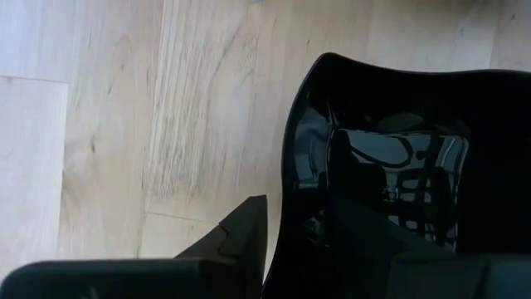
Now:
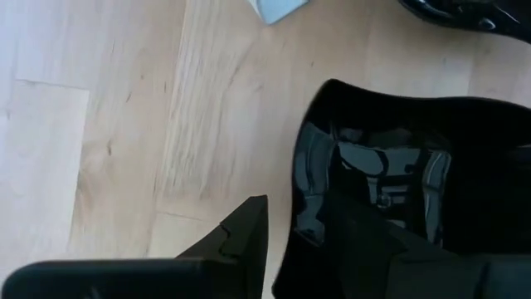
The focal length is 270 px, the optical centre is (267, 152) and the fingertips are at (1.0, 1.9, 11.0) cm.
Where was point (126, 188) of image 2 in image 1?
[113, 188]
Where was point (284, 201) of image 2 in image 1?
[277, 196]
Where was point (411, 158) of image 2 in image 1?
[422, 144]
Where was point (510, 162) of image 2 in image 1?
out of view
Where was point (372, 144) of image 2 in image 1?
[378, 130]
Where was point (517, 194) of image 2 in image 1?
out of view
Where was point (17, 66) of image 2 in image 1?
out of view
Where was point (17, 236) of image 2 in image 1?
[4, 237]
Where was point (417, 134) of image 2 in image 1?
[428, 116]
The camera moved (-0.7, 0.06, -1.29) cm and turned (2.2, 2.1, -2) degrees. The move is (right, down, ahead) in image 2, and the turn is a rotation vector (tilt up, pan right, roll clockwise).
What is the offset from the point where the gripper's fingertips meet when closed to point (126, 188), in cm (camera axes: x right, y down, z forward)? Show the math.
In image 1: (113, 188)
Lens distortion: small
With the camera's turn undone = (113, 188) rotated by (-2.2, -2.1, 2) degrees = (97, 194)
Parallax in x = 97 - 126 = -29 px
Pixels from centre = 97 - 267 = -170 px
Depth = (focal length · move right - pixels from centre · move ahead) / parallax = (270 · (-0.7) - (-170) · (-1.29)) / (-29) = (-189 - 219.3) / (-29) = -408.3 / (-29) = 14.1 cm
Right of the camera = (x - centre x) · depth / focal length = (126 - 267) · 14.1 / 270 = -7.4 cm
Down from the camera = (y - centre y) · depth / focal length = (188 - 152) · 14.1 / 270 = 1.9 cm
Offset = (right, down, depth) - fingertips = (-7.4, 1.9, 14.1) - (1.0, 1.9, 11.0) = (-8.4, 0.0, 3.1) cm
Between the fingers? no
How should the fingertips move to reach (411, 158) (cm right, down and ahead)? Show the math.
In image 1: (422, 144)
Lens distortion: small
With the camera's turn undone = (422, 144) rotated by (-2.2, -2.1, 2) degrees = (409, 160)
Parallax in x = 409 - 411 = -2 px, too small to triangulate
Estimated depth ≈ 11.8 cm
Right of the camera = (x - centre x) · depth / focal length = (411 - 267) · 11.8 / 270 = 6.3 cm
Down from the camera = (y - centre y) · depth / focal length = (158 - 152) · 11.8 / 270 = 0.3 cm
Offset = (right, down, depth) - fingertips = (6.3, 0.3, 11.8) - (1.0, 1.9, 11.0) = (5.3, -1.6, 0.8) cm
Between the fingers? no
